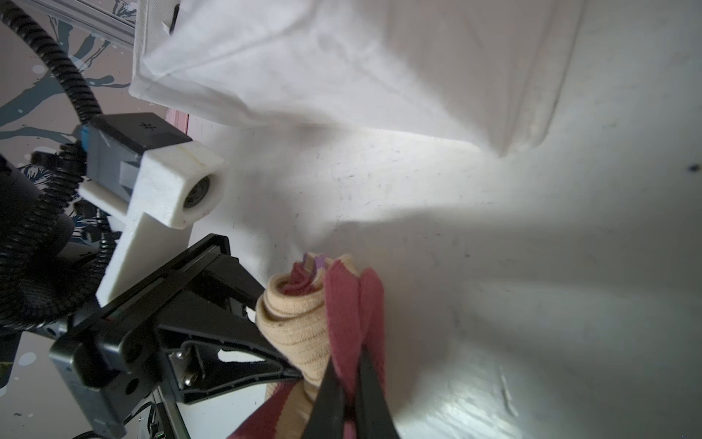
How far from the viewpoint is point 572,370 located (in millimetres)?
82

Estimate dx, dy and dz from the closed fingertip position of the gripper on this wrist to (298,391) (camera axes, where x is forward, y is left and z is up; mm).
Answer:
(23, 23, -28)

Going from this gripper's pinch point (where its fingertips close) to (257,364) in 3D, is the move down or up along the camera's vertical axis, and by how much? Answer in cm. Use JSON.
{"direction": "down", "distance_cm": 3.3}

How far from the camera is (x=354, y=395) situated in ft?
0.239

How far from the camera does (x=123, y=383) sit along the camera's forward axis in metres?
0.121

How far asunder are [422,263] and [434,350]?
0.038 metres

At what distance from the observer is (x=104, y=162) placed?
111 millimetres

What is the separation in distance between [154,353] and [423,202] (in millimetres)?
159

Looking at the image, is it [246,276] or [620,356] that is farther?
[246,276]

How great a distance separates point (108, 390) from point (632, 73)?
0.234 m

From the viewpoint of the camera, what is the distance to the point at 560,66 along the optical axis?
87mm

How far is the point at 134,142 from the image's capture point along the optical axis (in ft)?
0.346

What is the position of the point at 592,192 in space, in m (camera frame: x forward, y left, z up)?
(0.080, -0.079, 0.007)

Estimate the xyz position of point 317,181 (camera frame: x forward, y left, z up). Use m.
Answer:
(0.176, 0.023, 0.023)

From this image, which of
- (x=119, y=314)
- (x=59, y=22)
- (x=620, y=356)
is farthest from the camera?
(x=59, y=22)

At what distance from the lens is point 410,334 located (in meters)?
0.124

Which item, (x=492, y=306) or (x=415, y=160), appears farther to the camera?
(x=415, y=160)

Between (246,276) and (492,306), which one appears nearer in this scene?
(492,306)

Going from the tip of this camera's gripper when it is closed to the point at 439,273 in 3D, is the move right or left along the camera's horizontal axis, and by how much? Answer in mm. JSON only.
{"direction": "right", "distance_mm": 43}

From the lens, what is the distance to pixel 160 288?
0.448ft

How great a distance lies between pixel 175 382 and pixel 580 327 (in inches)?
7.55

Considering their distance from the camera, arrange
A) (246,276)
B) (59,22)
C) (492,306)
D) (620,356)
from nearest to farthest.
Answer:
(620,356), (492,306), (246,276), (59,22)

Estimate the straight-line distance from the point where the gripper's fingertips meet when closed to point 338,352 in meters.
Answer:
0.018

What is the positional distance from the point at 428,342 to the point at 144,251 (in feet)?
0.505

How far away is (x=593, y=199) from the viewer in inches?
3.12

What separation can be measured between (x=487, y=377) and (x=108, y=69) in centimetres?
90.9

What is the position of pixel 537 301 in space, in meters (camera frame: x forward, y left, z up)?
(0.089, -0.068, -0.029)
